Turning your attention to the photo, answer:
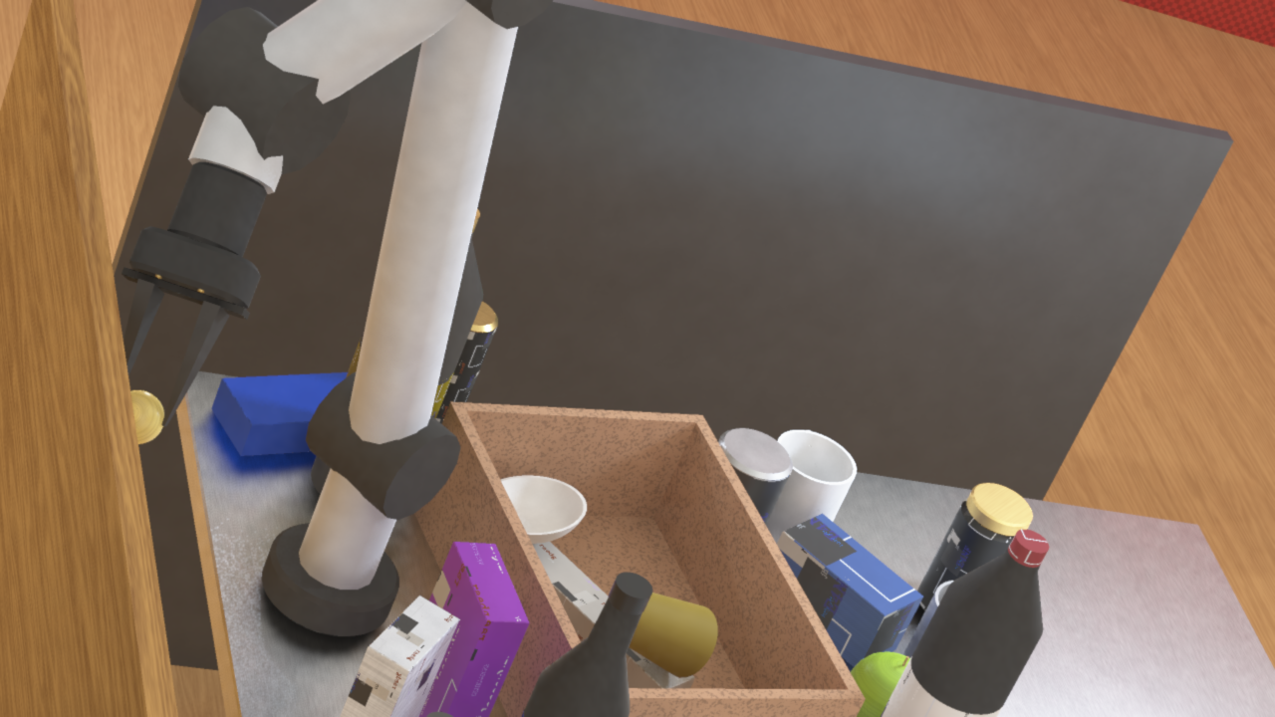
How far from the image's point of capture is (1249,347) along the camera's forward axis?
511.8 cm

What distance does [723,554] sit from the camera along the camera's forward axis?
9.706 ft

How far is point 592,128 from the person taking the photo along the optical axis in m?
3.302

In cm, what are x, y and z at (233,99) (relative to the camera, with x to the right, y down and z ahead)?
(-29.9, -19.2, 241.3)

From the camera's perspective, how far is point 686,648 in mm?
2785

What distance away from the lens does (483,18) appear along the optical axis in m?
2.381

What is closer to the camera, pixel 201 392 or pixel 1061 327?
pixel 201 392

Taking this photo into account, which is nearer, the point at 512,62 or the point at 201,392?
the point at 201,392

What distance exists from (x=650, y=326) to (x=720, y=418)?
6.37 inches

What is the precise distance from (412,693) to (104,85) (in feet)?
7.145

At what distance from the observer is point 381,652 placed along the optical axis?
250.6 centimetres

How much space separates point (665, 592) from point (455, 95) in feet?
2.336

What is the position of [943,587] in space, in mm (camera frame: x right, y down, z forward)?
(280, 209, 2976)

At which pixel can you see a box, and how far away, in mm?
[477,630], 2584 mm

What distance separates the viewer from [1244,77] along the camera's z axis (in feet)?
19.533

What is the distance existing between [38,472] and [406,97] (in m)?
0.892

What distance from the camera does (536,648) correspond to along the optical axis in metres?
2.732

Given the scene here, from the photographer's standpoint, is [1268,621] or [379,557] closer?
[379,557]
